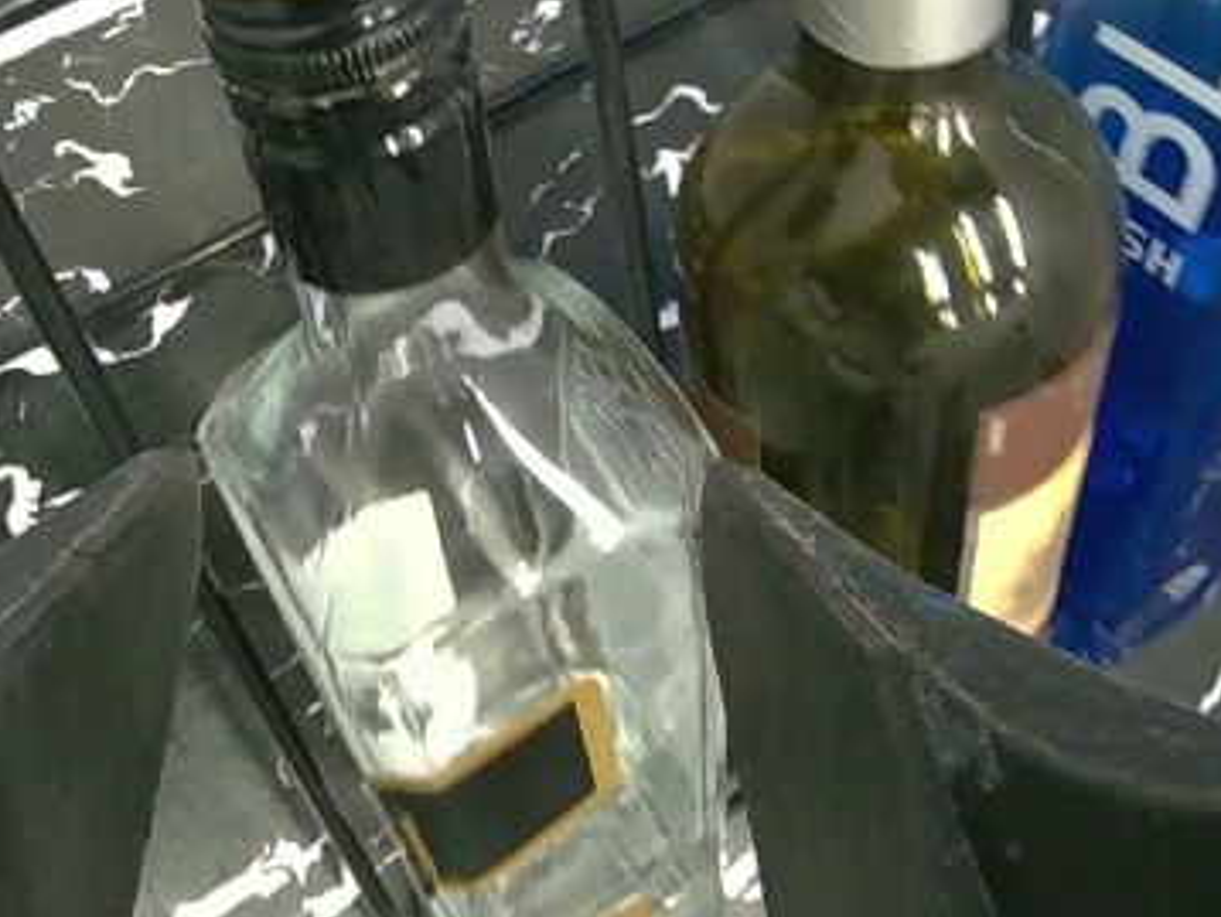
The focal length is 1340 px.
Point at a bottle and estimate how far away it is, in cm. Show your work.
Pixel: (462, 465)
Opposite edges: (244, 535), (640, 344)
Size in the image = √((640 - 244)² + (535 - 344)²) = 440 px
Real size ≈ 6.4 cm
Distance from the camera = focal length × real size / size in the image = 1340 × 6.4 / 440 = 19.5 cm
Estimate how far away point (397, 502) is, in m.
0.181
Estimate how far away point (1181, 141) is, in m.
0.231
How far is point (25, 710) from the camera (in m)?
0.091
